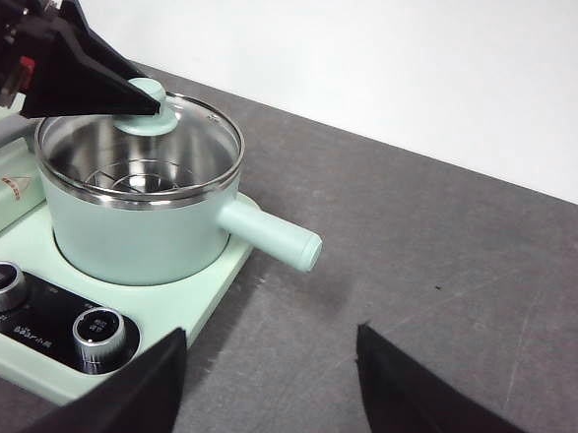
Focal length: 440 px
Relative to the jaws, the side-to-side position of the steel pot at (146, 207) is 85 mm to the left.
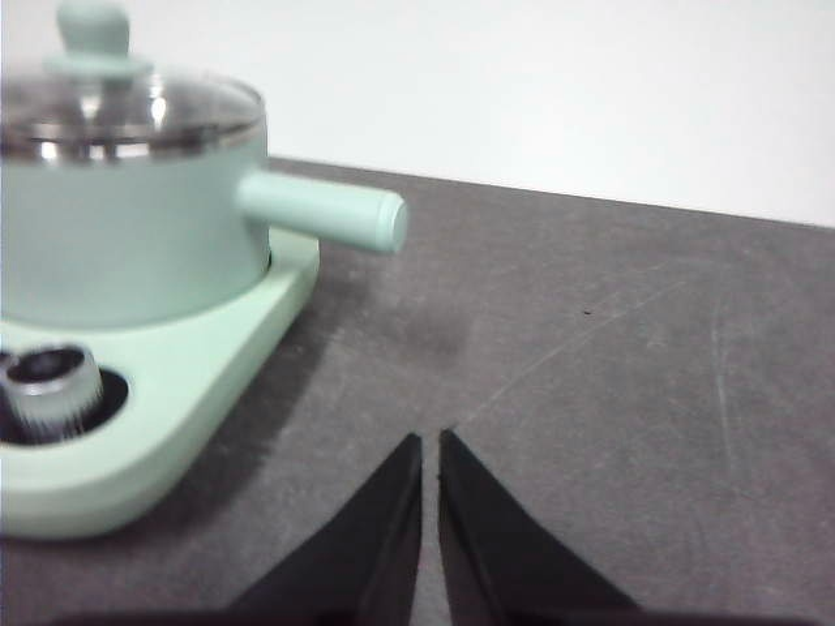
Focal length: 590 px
Relative to the jaws, the side-to-side position of the lid at (97, 103) is 157 mm to the left.
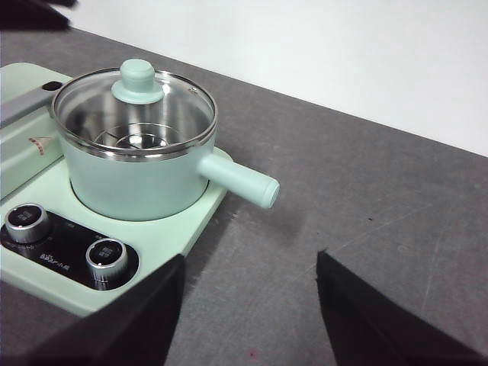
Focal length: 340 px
Relative to the jaws, the side-to-side position of the silver handle is 230 mm to the left.
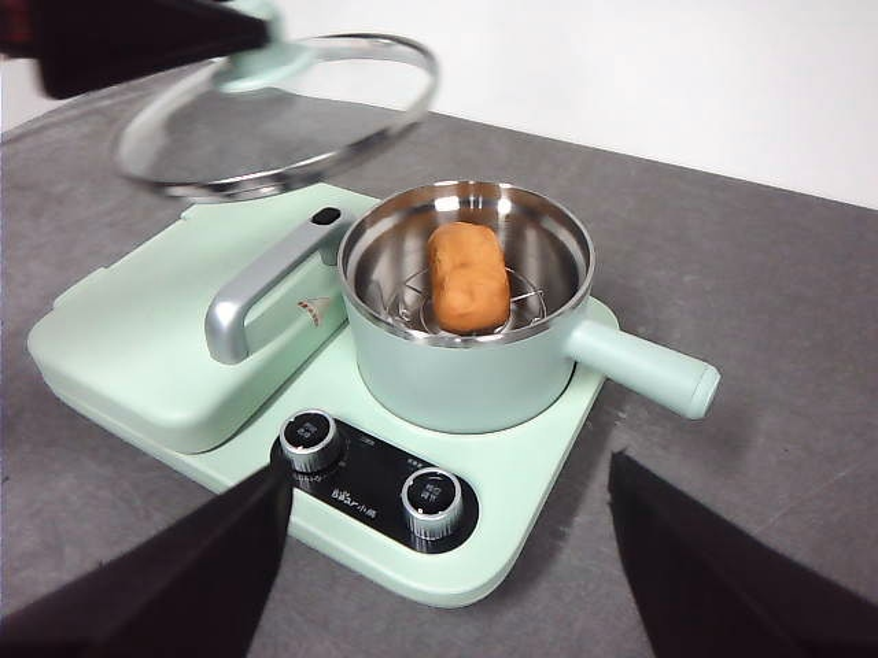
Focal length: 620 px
Relative to the jaws, the side-to-side position of the orange-brown potato is 11 mm to the right.
